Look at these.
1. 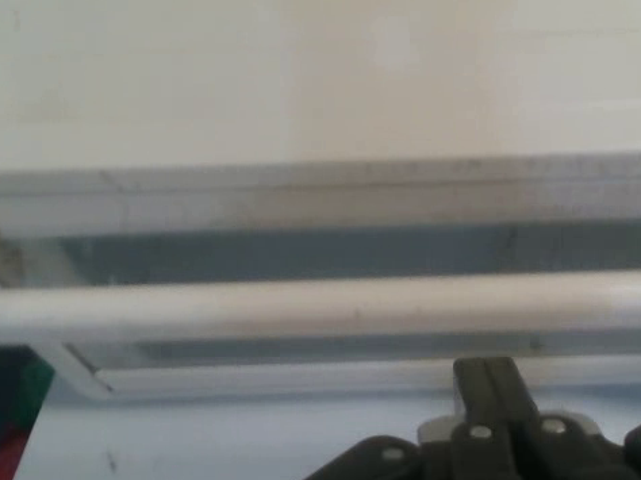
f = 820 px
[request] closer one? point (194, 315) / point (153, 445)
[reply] Point (194, 315) and point (153, 445) differ in depth, and the closer of them is point (194, 315).
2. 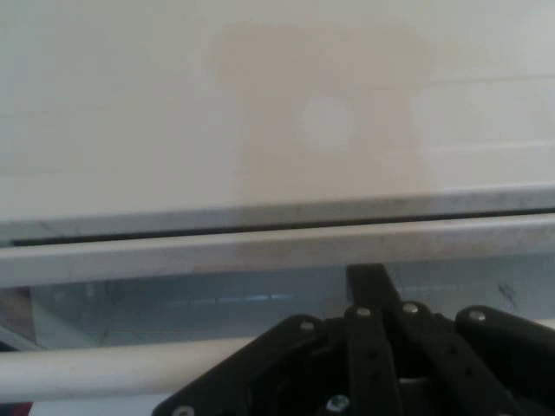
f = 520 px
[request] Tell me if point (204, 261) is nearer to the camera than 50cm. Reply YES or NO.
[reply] YES.
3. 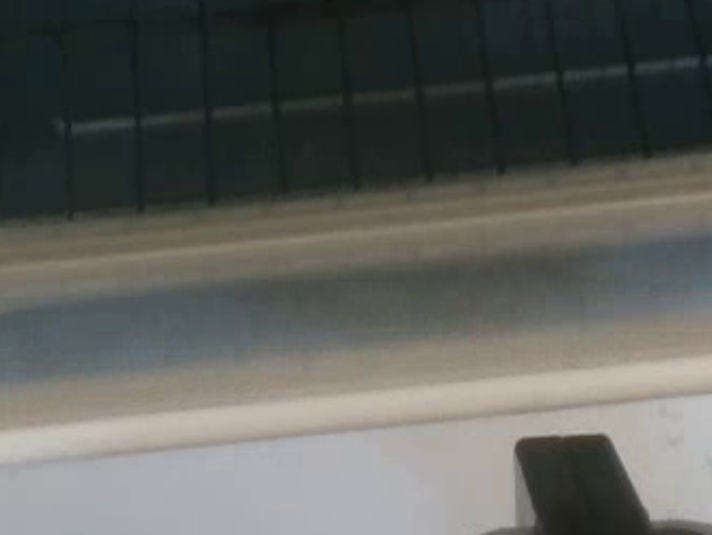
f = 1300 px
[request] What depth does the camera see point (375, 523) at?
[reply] The image puts point (375, 523) at a depth of 40.8cm.
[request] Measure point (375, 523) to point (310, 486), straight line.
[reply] The 3D distance between point (375, 523) and point (310, 486) comes to 2.4cm.
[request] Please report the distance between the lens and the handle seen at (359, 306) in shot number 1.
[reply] The handle seen at (359, 306) in shot number 1 has a depth from the camera of 29.7cm.
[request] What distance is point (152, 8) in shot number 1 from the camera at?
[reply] Measured from the camera, point (152, 8) in shot number 1 is 33.8cm away.
